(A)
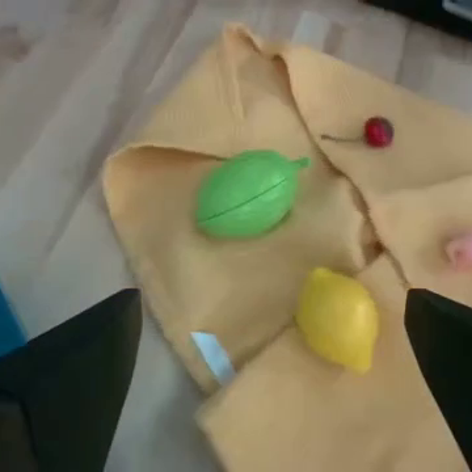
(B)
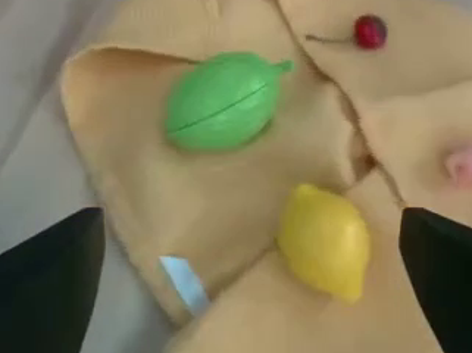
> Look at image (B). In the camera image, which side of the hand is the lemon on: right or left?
Right
